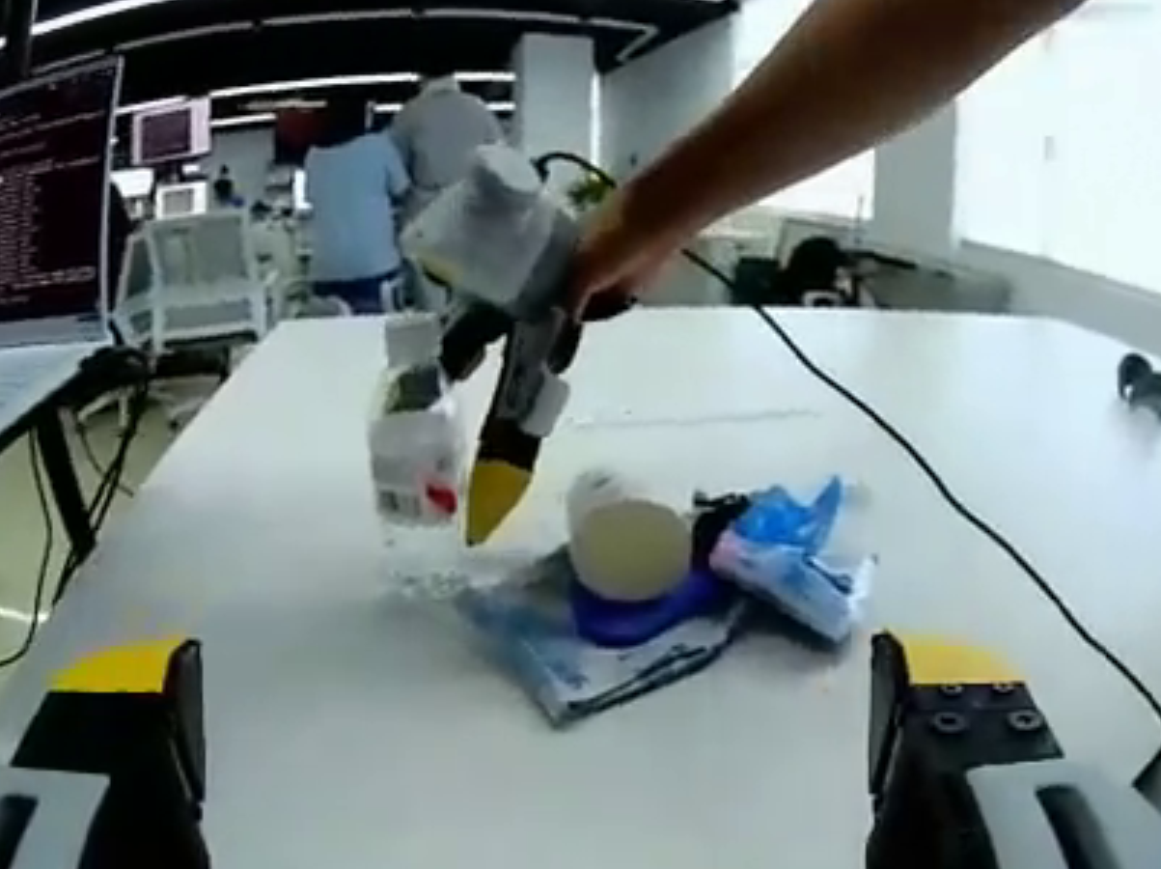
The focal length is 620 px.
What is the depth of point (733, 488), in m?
0.524
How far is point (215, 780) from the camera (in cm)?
22.6
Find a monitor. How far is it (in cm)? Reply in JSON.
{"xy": [24, 236], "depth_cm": 39.4}
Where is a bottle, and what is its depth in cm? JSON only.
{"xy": [415, 433], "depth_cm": 34.2}
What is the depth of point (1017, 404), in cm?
71.3
